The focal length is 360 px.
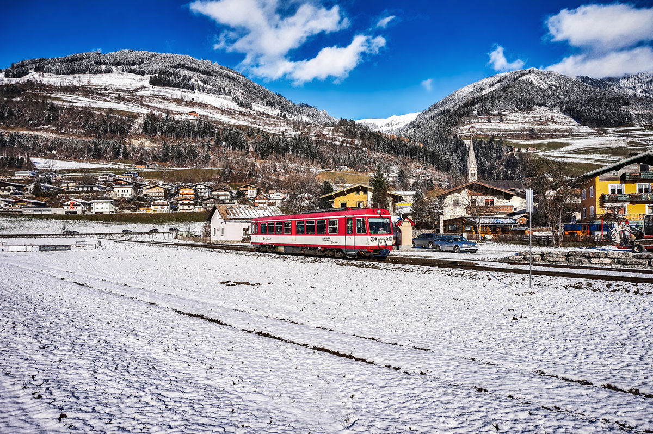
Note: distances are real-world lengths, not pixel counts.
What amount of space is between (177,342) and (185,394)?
312cm

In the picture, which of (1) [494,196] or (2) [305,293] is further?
(1) [494,196]

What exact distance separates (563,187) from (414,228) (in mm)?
27025

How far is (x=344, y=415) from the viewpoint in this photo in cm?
539

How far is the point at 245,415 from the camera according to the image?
532cm

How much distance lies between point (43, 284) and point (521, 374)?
2133cm

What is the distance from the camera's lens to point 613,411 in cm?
546

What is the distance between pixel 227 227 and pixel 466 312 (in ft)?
168

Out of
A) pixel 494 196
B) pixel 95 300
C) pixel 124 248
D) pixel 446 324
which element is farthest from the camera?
pixel 494 196

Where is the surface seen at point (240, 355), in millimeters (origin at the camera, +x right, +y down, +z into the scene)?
(-1914, 3085, 7938)

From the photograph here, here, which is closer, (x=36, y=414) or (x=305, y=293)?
(x=36, y=414)

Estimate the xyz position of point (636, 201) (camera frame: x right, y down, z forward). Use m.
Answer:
(39.73, -1.98, 45.78)

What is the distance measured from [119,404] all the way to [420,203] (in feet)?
213

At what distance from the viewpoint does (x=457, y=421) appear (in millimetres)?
5156

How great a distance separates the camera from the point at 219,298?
14961 mm

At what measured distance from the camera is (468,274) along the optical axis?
1681cm

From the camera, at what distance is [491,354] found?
8.32 metres

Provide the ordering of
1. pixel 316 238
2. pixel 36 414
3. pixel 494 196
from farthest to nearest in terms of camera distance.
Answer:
pixel 494 196 → pixel 316 238 → pixel 36 414

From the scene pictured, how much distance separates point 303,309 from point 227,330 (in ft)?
11.3

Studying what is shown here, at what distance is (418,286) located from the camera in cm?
1562

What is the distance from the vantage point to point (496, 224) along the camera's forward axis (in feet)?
190

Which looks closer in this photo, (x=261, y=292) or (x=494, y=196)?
(x=261, y=292)

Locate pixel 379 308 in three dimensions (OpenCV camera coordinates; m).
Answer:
(1.88, 3.26, 12.81)
